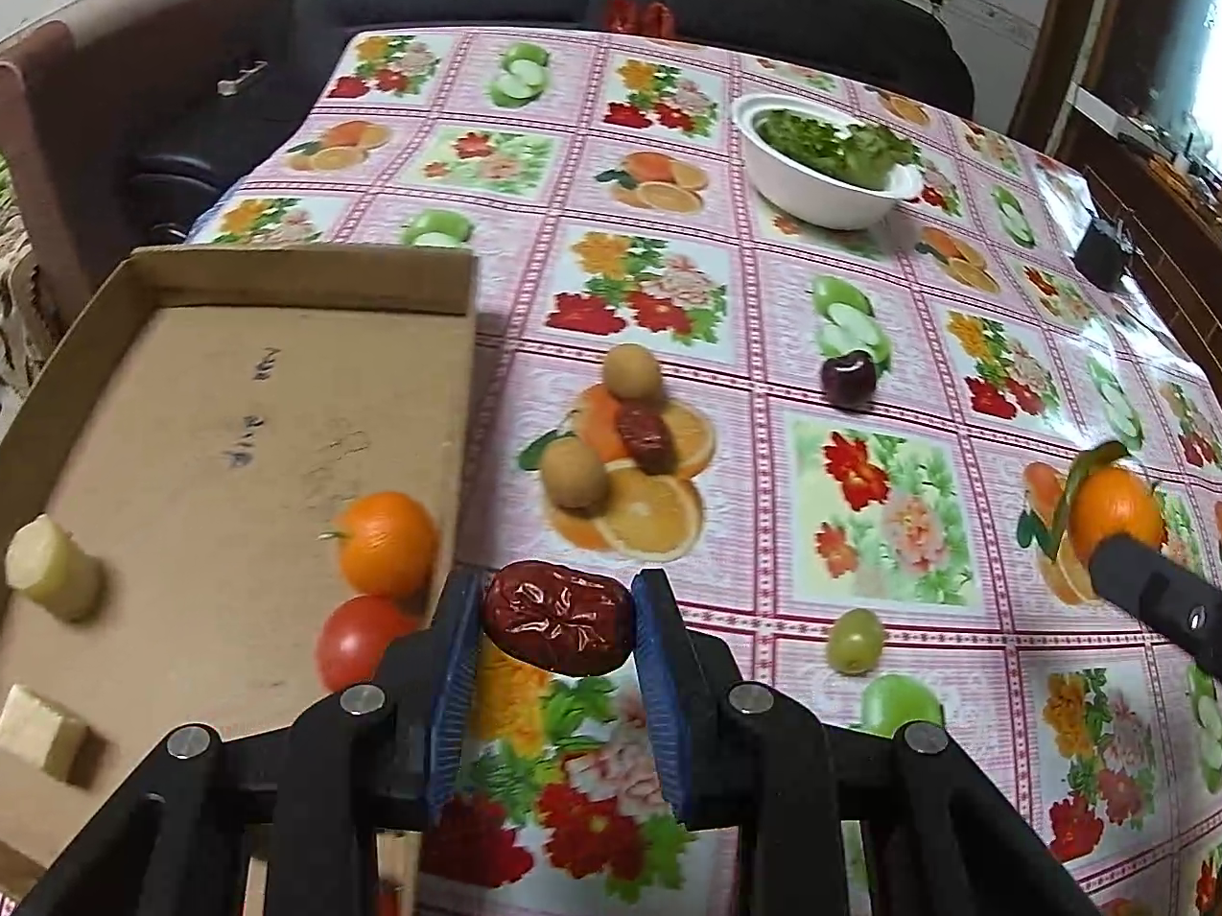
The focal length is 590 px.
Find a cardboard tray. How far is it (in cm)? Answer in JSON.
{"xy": [224, 396], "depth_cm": 24.5}
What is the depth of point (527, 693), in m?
0.182
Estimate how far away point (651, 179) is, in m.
0.393
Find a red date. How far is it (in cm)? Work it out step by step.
Pixel: (549, 617)
Endpoints: (546, 670), (571, 570)
Span in the image = sqrt((571 - 546)^2 + (670 - 570)^2) = 103 px
Physical span ≈ 2.0 cm
Depth = focal length * physical span / span in the image = 590 * 2.0 / 103 = 11.5 cm
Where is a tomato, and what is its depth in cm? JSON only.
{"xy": [357, 634], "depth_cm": 16.0}
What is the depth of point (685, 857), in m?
0.147
